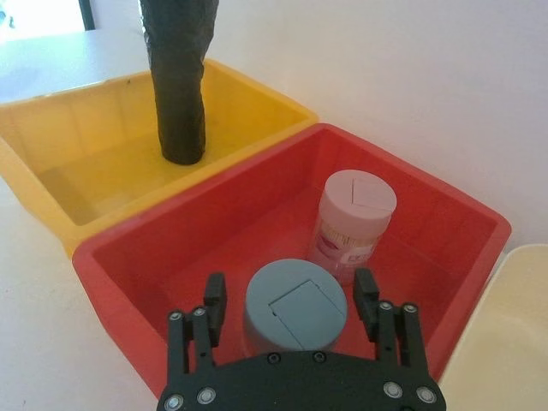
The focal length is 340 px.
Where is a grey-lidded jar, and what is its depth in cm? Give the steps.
Pixel: (295, 306)
Edges: (245, 304), (347, 304)
Size in the image = 347 − 245 = 102 px
True size ≈ 4.9 cm
Depth = focal length × true size / size in the image = 340 × 4.9 / 102 = 16.3 cm
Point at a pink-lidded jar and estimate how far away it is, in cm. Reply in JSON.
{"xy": [353, 214], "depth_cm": 21.0}
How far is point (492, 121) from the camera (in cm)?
27.2
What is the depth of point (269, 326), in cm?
15.0
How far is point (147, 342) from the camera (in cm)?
15.5
